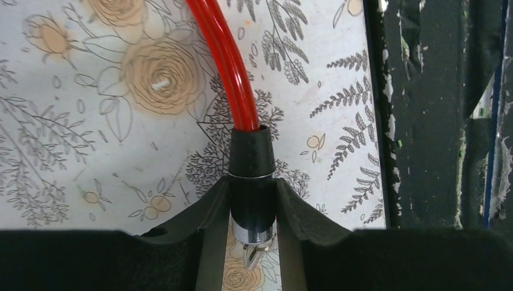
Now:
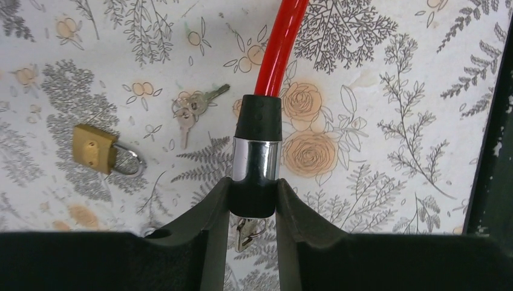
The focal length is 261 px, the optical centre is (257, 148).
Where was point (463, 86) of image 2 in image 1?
[357, 202]
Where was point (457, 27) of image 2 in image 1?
[338, 159]
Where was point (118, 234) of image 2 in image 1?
on the gripper
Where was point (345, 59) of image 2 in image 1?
hidden
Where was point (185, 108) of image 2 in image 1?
hidden
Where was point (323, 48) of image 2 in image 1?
hidden
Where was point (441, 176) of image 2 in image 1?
hidden
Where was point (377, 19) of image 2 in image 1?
hidden
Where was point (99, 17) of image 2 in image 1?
out of view
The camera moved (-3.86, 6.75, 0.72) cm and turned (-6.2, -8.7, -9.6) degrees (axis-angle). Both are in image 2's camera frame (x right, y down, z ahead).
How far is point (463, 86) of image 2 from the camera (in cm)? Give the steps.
Same point in image 1: (357, 202)
Lens distortion: small
With the camera's turn undone = (357, 202) rotated by (6.2, 8.7, 9.6) degrees = (394, 196)
Disparity in y = 196 - 86 = 110 px
Pixels from centre = 196 - 148 = 48 px
Depth = (focal length · move down - pixels from centre · move ahead) / disparity = (261 · 6.75 - 48 · 0.72) / 110 = (1761.75 - 34.56) / 110 = 1727.19 / 110 = 15.7 cm
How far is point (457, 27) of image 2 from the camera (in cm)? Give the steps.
Same point in image 1: (338, 159)
Lens distortion: small
With the camera's turn undone = (338, 159) rotated by (6.2, 8.7, 9.6) degrees = (383, 148)
Disparity in y = 148 - 27 = 121 px
Pixels from centre = 148 - 148 = 0 px
Depth = (focal length · move down - pixels from centre · move ahead) / disparity = (261 · 6.75 - 0 · 0.72) / 121 = (1761.75 - 0) / 121 = 1761.75 / 121 = 14.6 cm
